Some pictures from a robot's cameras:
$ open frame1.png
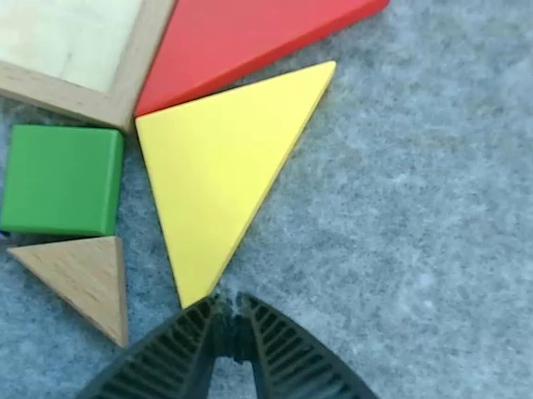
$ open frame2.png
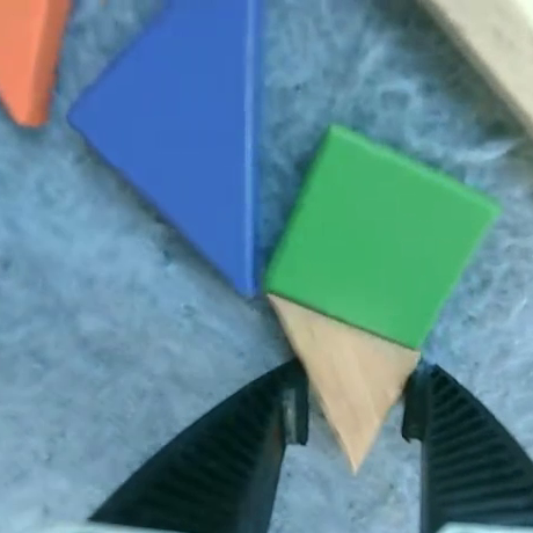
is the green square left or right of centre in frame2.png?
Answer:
right
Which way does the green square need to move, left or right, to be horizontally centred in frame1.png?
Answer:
right
